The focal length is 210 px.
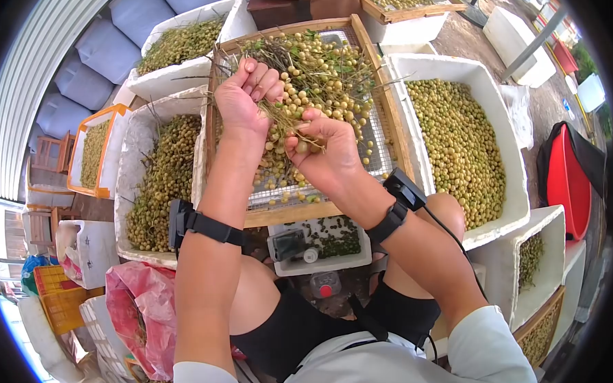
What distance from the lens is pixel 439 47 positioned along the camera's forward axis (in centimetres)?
77.9

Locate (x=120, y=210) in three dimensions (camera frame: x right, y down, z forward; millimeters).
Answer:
(-665, 72, 529)

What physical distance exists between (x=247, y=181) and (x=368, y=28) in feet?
2.63

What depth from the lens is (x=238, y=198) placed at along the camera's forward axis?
251 mm

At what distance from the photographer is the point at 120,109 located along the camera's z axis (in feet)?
1.90

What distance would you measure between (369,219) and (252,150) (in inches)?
7.01

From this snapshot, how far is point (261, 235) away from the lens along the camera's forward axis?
740 millimetres

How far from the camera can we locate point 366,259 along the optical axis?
0.58 meters

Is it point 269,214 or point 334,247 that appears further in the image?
point 334,247

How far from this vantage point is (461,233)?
290 millimetres

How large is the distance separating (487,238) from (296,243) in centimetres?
63.3

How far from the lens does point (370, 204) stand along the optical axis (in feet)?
0.86

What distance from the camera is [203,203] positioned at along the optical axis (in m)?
0.23

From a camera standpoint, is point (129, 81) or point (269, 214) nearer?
point (269, 214)

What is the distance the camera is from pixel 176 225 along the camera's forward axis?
23.7cm

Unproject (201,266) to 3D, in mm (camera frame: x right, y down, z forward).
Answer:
(-116, 84, 203)

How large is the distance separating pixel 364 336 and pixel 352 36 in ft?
2.52

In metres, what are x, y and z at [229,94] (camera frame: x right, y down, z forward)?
(-0.099, -0.127, 0.240)

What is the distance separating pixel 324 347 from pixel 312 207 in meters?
0.30

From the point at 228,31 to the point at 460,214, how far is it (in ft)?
2.91
